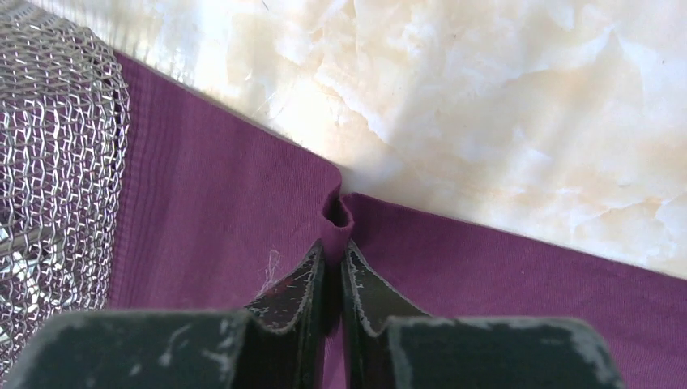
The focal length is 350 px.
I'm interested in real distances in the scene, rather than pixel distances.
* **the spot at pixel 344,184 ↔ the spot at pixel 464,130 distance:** 5 centimetres
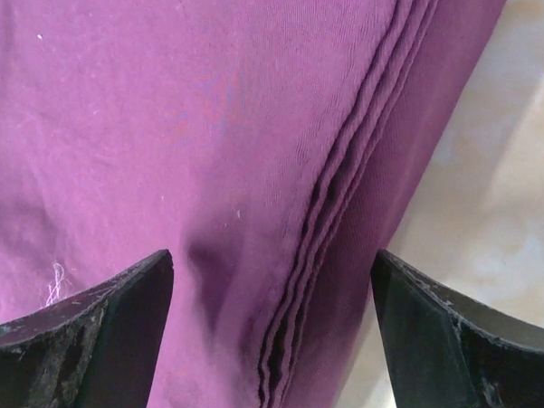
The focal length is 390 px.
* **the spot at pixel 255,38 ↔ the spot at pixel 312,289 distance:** 9 centimetres
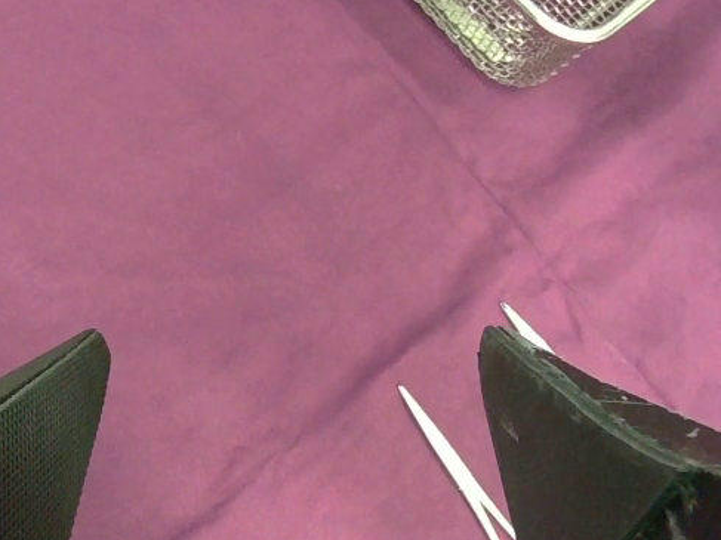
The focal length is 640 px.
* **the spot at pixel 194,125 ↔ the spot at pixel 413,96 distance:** 12 centimetres
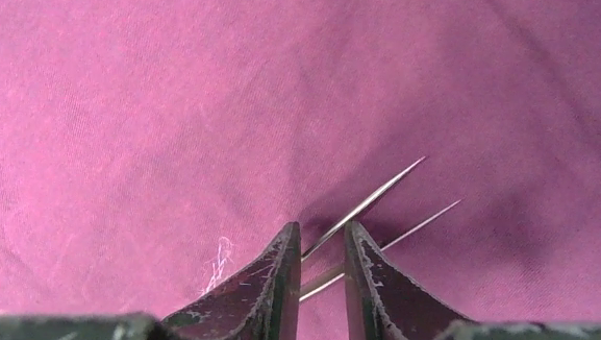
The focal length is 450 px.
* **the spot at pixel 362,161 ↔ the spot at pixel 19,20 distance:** 12 centimetres
